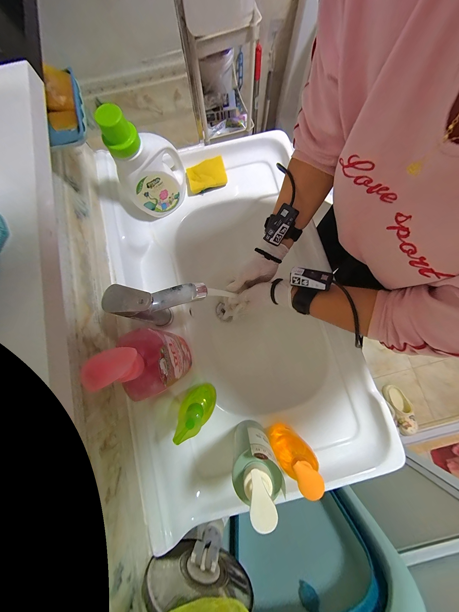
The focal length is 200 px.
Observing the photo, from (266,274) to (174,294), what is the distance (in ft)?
0.686

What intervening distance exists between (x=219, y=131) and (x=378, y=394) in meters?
1.017

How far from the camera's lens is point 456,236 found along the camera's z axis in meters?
0.182

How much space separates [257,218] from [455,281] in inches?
17.68

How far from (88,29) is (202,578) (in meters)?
0.868

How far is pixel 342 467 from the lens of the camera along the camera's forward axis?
0.387m

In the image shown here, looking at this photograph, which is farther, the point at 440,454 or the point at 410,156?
the point at 440,454

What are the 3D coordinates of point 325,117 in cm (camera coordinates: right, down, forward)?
(12.3, -24.0, 25.6)

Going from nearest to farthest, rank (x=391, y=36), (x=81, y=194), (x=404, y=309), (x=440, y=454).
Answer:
(x=391, y=36), (x=404, y=309), (x=81, y=194), (x=440, y=454)

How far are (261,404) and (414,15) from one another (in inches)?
20.47

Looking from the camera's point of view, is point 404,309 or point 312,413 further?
point 312,413

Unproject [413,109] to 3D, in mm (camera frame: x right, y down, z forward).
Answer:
(158, -168, 172)

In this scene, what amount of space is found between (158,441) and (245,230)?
21.03 inches

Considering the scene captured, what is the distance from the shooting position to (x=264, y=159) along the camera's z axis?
0.541m

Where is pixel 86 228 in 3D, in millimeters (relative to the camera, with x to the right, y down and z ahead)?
(-271, -146, 382)

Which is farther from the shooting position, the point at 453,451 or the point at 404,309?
the point at 453,451

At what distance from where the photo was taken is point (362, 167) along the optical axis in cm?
23.8

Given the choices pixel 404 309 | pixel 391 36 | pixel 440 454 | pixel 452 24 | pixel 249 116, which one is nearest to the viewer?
pixel 452 24

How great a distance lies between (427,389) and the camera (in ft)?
3.723

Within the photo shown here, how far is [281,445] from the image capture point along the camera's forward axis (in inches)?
15.17

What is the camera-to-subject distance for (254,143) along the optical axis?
1.723 ft

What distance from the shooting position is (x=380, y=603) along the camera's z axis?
16.71 inches

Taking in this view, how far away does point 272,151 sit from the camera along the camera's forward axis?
1.747 ft
